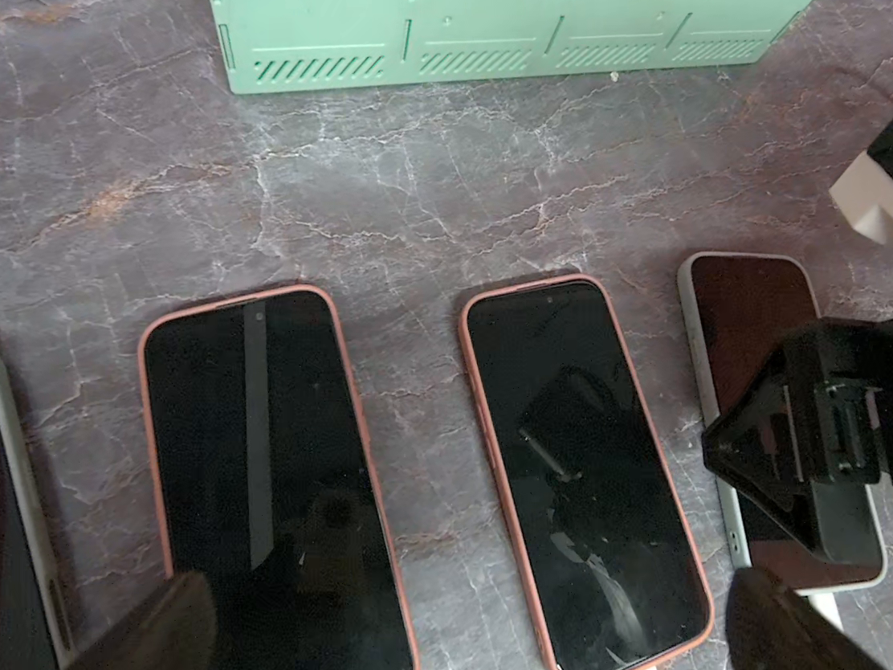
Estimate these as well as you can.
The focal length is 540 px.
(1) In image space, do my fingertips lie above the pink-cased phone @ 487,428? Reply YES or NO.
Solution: NO.
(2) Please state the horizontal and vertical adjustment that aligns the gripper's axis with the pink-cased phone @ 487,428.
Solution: Right 8 mm, down 62 mm.
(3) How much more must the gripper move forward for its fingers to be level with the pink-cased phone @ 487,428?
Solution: Approx. 113 mm.
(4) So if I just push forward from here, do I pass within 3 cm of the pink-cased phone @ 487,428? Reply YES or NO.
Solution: NO.
